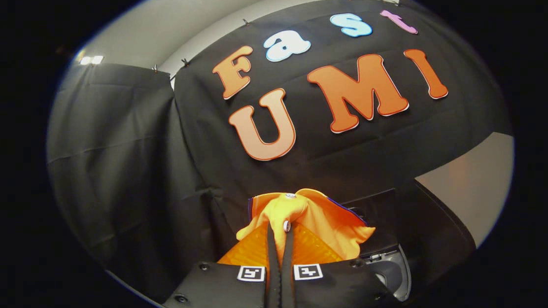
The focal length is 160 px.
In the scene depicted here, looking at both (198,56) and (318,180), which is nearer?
(318,180)

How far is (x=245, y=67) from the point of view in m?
0.727

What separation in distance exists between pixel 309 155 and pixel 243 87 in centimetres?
51.3

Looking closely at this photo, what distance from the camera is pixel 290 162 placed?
0.691 meters

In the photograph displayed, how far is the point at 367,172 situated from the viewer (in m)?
0.565

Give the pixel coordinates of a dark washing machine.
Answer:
[384, 249]

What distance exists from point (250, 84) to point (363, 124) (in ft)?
1.881

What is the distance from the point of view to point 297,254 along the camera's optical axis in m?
0.086

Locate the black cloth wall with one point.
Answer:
[122, 160]

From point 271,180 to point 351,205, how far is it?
15.60 inches

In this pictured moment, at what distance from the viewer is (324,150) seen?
0.627 m

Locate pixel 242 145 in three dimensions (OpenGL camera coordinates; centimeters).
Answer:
(-15.9, 4.8, -78.3)

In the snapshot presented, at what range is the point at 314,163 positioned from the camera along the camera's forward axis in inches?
25.55

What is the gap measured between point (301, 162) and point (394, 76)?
639 mm

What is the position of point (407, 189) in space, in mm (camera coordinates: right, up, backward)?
(586, -185, -491)

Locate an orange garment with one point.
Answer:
(315,215)

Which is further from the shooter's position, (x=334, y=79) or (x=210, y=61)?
(x=210, y=61)

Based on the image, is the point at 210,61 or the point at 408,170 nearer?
the point at 408,170

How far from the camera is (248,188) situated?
80.3cm

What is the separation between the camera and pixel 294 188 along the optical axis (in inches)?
27.43
